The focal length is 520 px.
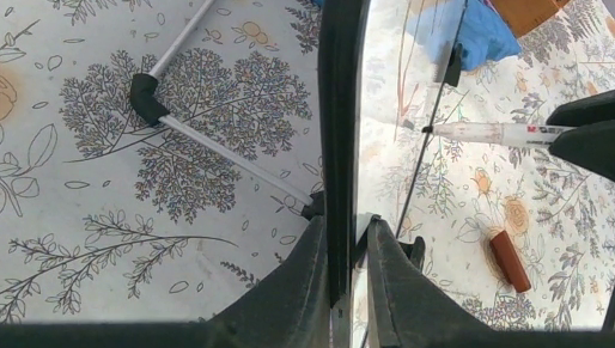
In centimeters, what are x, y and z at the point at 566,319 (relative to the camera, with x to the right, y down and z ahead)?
(18.8, 10.6, 35.6)

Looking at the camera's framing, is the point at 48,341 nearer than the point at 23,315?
Yes

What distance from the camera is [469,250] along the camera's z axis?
329mm

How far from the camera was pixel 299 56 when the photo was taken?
0.31 meters

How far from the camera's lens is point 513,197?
0.38 meters

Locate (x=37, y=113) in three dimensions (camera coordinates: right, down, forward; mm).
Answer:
(-110, -25, 222)

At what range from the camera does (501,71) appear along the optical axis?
435 mm

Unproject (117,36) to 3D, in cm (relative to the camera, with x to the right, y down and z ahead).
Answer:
(-9.0, -6.6, 25.4)

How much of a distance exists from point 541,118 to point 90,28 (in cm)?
36.9

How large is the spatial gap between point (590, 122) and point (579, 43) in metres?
0.42

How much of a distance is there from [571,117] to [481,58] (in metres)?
0.18

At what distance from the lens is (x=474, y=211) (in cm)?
34.6

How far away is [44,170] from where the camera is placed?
215 millimetres

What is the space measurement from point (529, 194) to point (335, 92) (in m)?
0.35

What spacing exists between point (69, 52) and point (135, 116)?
0.04 meters

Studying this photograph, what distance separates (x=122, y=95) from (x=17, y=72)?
1.63 inches

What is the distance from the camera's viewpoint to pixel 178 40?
0.883 ft

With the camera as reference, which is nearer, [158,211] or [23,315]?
[23,315]

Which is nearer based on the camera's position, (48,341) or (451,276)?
(48,341)

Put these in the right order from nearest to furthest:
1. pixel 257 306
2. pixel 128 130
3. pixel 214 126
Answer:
pixel 257 306
pixel 128 130
pixel 214 126

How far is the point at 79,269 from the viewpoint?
208 millimetres

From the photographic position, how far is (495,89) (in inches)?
16.51

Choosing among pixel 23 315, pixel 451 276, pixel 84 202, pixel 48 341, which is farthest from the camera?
pixel 451 276
